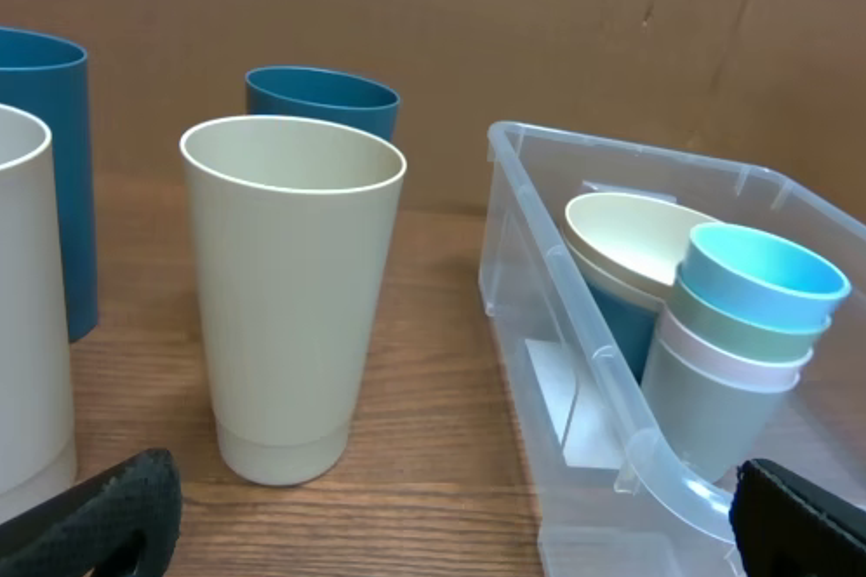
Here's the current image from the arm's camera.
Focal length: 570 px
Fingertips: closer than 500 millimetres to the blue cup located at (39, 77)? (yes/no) Yes
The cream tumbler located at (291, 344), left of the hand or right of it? Left
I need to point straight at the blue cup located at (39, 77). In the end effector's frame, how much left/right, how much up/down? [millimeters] 199 millimetres left; 42 millimetres up
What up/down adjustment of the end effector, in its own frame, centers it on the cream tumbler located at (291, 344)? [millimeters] 56 millimetres down
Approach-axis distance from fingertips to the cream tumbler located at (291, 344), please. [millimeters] 127 millimetres
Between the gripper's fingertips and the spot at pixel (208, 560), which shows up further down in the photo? The spot at pixel (208, 560)
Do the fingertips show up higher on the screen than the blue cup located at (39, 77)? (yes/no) No
